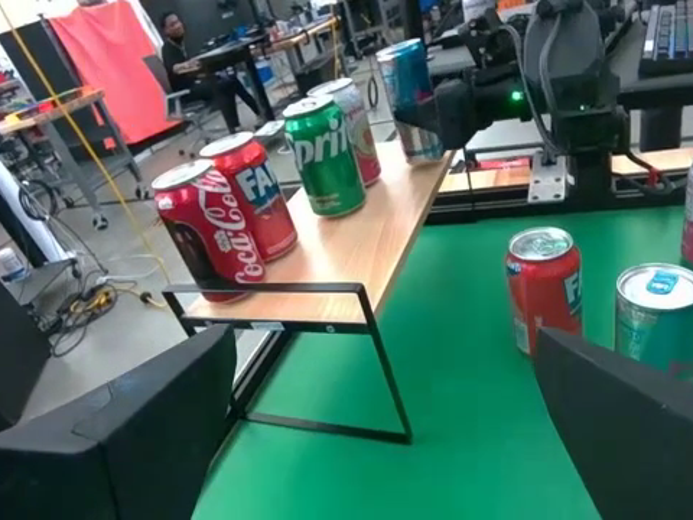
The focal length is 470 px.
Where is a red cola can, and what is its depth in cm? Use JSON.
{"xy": [543, 257], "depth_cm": 40.1}
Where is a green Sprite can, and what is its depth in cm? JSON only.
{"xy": [315, 116], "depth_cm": 46.2}
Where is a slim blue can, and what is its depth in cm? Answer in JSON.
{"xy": [659, 288], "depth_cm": 31.8}
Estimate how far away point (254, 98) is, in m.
4.438
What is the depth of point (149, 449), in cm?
6.9
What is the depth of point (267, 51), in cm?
412.6
